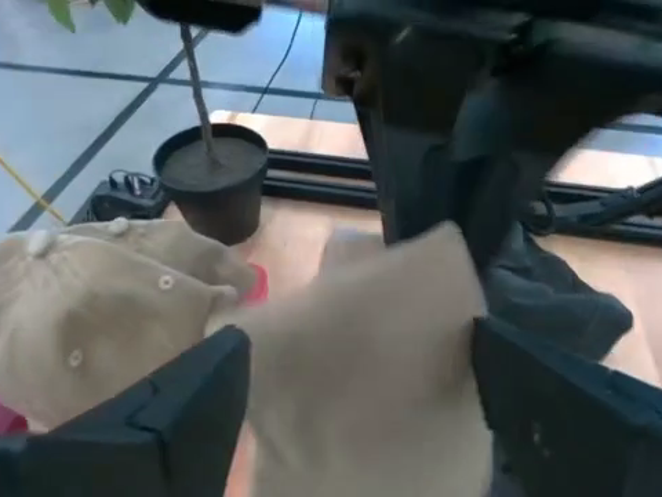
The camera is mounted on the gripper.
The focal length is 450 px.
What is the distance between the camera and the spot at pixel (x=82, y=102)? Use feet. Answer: 7.6 ft
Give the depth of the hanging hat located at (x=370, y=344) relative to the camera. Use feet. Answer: 0.4 ft
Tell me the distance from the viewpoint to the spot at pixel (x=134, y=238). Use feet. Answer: 1.0 ft
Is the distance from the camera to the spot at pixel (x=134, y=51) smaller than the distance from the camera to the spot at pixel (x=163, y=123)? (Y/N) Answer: N
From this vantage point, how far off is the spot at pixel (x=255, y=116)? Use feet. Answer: 2.2 ft
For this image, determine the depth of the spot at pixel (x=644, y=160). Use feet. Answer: 1.9 ft
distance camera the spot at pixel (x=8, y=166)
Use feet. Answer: 6.4 ft
